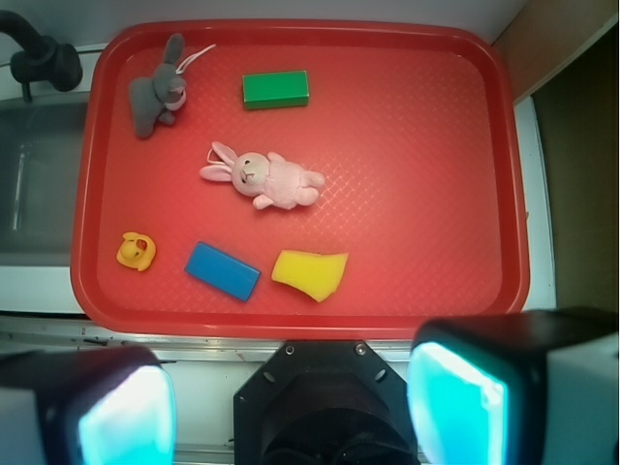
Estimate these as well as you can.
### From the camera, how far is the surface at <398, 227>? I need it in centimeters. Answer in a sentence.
It's roughly 29 cm from the lens.

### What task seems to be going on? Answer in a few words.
Picking up or sorting small objects

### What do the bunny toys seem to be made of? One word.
Fabric

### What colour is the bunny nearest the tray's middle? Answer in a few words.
Light pink

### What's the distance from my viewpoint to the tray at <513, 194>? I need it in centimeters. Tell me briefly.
Estimated at 29 cm.

